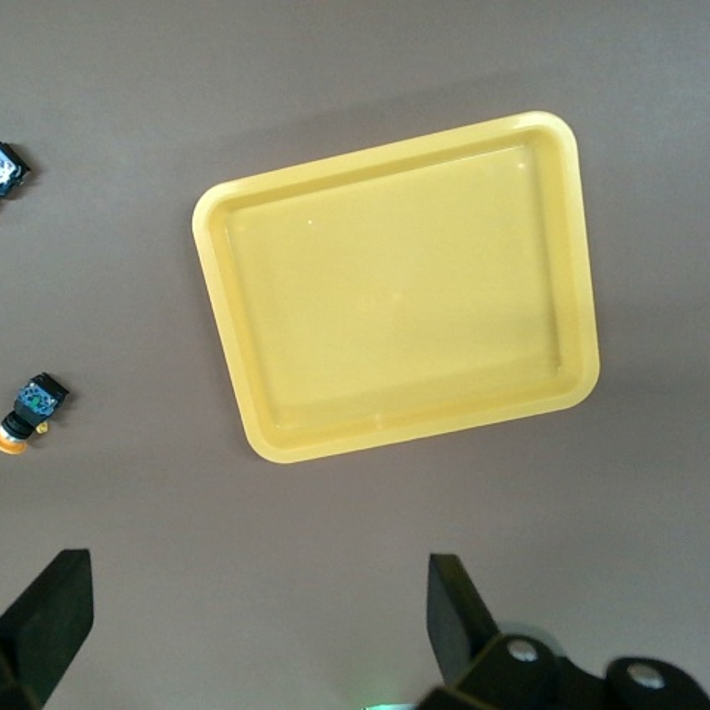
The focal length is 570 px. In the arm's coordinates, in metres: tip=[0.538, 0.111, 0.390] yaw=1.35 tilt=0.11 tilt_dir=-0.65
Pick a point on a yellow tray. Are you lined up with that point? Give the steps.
Yellow tray: pixel (403, 281)
Spot straight below the gripper: (306, 332)
Gap right in the picture ≈ 0.090 m
Gap up in the picture ≈ 0.046 m
Picture right, in the arm's axes = (cos(yaw), sin(yaw)) = (cos(1.35), sin(1.35)) = (0.219, 0.976)
Picture up, in the arm's axes = (-sin(yaw), cos(yaw)) = (-0.976, 0.219)
Move = gap right × picture right + gap up × picture up = 0.090 × (0.219, 0.976) + 0.046 × (-0.976, 0.219) = (-0.025, 0.098) m
New position = tip + move = (0.538, 0.111) + (-0.025, 0.098) = (0.513, 0.209) m
Distance to move = √((-0.025)² + 0.098²) = 0.101 m
Lined up (within 0.02 m)? 0.101 ≥ 0.02, so no
